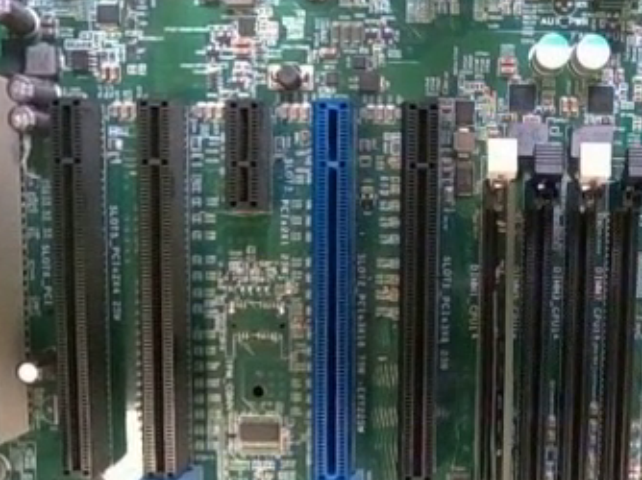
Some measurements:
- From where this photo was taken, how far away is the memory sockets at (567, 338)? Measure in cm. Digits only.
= 17.3
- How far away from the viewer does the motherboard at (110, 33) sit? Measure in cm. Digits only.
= 19.2
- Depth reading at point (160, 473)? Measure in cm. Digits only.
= 18.2
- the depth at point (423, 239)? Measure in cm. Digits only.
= 17.7
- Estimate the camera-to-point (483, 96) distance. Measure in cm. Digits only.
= 17.9
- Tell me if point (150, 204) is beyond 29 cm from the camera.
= No
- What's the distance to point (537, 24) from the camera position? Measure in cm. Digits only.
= 17.7
